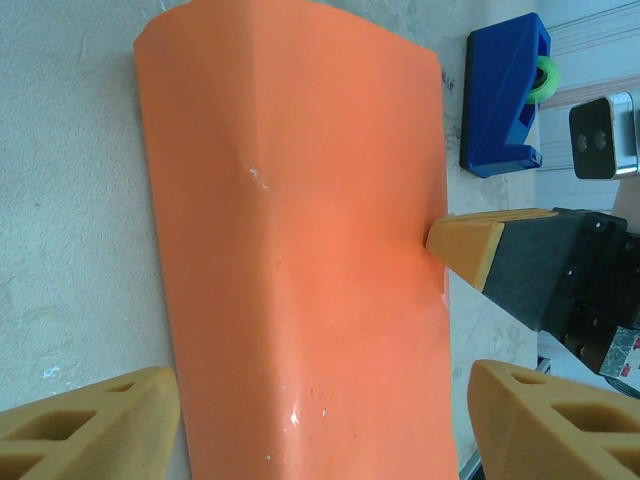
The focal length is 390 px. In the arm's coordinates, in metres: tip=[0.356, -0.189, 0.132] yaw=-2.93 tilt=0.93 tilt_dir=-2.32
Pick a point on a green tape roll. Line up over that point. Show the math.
Green tape roll: at (547, 80)
Going straight down, the gripper lands at: (127, 317)
Error right in the picture ≈ 0.366 m
Error up in the picture ≈ 0.201 m
Picture right, in the arm's axes = (cos(yaw), sin(yaw)) = (cos(-2.93), sin(-2.93)) = (-0.978, -0.210)
Picture up, in the arm's axes = (-sin(yaw), cos(yaw)) = (0.210, -0.978)
Move = error right * picture right + error up * picture up = 0.366 * (-0.978, -0.210) + 0.201 * (0.210, -0.978) = (-0.316, -0.273) m
Goal = tip + move = (0.356, -0.189) + (-0.316, -0.273) = (0.040, -0.462) m
Length of the move = sqrt((-0.316)^2 + (-0.273)^2) = 0.418 m
Lined up before moving (within 0.02 m)? 0.418 >= 0.02, so no
